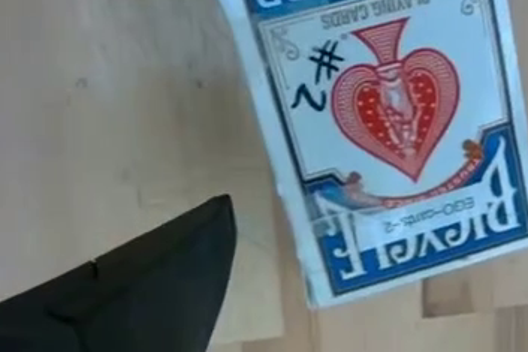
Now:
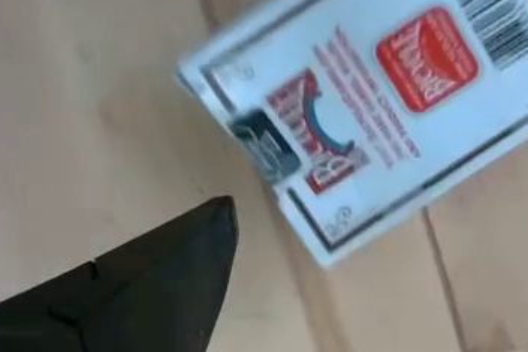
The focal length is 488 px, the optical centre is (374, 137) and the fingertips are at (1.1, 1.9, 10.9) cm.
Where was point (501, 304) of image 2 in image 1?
[472, 266]
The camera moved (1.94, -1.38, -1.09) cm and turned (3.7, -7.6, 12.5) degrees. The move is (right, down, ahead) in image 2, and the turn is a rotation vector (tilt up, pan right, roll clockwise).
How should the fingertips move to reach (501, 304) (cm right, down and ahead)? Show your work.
Same point in image 1: (472, 266)
Lens distortion: small
With the camera's turn undone = (472, 266) rotated by (-3.7, 7.6, -12.5) degrees = (575, 273)
Disparity in x = 575 - 501 = 74 px
Pixels from centre = 575 - 374 = 201 px
Depth = (focal length * move right - pixels from centre * move ahead) / disparity = (488 * 1.94 - 201 * (-1.09)) / 74 = (946.72 - (-219.09)) / 74 = 1165.81 / 74 = 15.8 cm
Right of the camera = (x - centre x) * depth / focal length = (501 - 374) * 15.8 / 488 = 4.1 cm
Down from the camera = (y - centre y) * depth / focal length = (304 - 137) * 15.8 / 488 = 5.4 cm
From the fingertips = (right, down, depth) - fingertips = (4.1, 5.4, 15.8) - (1.1, 1.9, 10.9) = (3.0, 3.5, 4.9) cm
If I closed now, would that point be between the fingertips? no
